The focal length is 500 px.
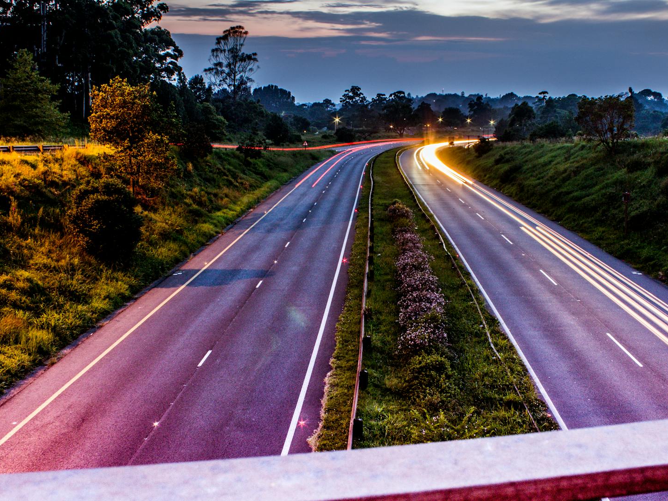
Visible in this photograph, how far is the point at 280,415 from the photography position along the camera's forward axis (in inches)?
586

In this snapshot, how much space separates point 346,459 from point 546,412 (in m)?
15.1

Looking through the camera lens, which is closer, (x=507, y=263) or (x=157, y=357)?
(x=157, y=357)

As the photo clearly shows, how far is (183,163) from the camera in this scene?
47977 mm

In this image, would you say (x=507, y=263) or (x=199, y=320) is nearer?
(x=199, y=320)

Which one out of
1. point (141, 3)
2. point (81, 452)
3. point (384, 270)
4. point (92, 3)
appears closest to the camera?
point (81, 452)

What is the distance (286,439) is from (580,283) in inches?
762

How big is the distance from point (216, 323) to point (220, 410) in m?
6.96

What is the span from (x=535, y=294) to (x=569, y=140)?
1888 inches

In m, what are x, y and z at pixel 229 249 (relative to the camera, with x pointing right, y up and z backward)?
(-7.07, 0.05, -34.02)

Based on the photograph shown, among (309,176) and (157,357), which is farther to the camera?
(309,176)

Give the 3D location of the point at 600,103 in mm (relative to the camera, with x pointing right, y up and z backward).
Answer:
(26676, 14713, -48877)

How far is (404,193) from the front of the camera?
2169 inches

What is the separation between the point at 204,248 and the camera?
1359 inches

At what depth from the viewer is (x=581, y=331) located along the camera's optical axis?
20226 mm

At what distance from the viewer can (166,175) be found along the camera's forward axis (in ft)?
115

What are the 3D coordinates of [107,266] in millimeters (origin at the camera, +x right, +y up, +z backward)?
(-11790, -834, -26256)

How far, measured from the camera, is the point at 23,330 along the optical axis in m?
19.2

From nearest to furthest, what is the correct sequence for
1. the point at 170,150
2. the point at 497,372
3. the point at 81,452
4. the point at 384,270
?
the point at 81,452, the point at 497,372, the point at 384,270, the point at 170,150

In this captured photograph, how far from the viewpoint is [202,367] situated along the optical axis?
1782cm

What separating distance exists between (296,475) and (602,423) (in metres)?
16.4

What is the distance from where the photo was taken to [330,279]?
1089 inches

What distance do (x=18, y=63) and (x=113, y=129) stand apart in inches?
692
